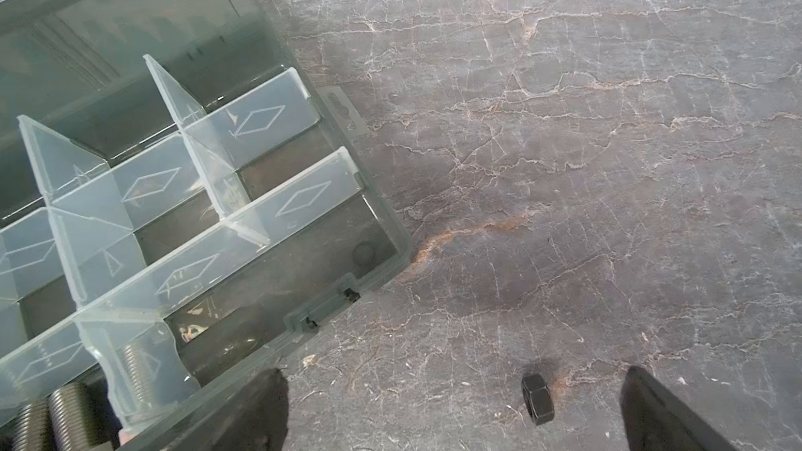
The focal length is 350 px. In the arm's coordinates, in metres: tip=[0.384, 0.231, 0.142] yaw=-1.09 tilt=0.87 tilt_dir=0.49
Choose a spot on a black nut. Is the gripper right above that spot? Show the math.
Black nut: pixel (536, 399)
Going straight down, the gripper lands at: (452, 372)
Error right in the image ~ 0.046 m
Error up in the image ~ -0.013 m
Image right, in the arm's axes = (cos(yaw), sin(yaw)) = (cos(-1.09), sin(-1.09)) = (0.462, -0.887)
Image up, in the arm's axes = (-sin(yaw), cos(yaw)) = (0.887, 0.462)
Move = error right * image right + error up * image up = 0.046 * (0.462, -0.887) + (-0.013) * (0.887, 0.462) = (0.010, -0.047) m
New position = tip + move = (0.384, 0.231) + (0.010, -0.047) = (0.394, 0.184) m
Distance to move = sqrt(0.010**2 + (-0.047)**2) = 0.048 m
Lined up (within 0.02 m)? 0.048 >= 0.02, so no
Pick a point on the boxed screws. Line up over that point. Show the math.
Boxed screws: pixel (69, 419)
Going straight down, the gripper lands at: (452, 372)
Error right in the image ~ -0.206 m
Error up in the image ~ -0.020 m
Image right, in the arm's axes = (cos(yaw), sin(yaw)) = (cos(-1.09), sin(-1.09)) = (0.462, -0.887)
Image up, in the arm's axes = (-sin(yaw), cos(yaw)) = (0.887, 0.462)
Move = error right * image right + error up * image up = -0.206 * (0.462, -0.887) + (-0.020) * (0.887, 0.462) = (-0.113, 0.173) m
New position = tip + move = (0.384, 0.231) + (-0.113, 0.173) = (0.271, 0.404) m
Distance to move = sqrt((-0.113)**2 + 0.173**2) = 0.207 m
Already lined up (within 0.02 m)? 0.207 >= 0.02, so no
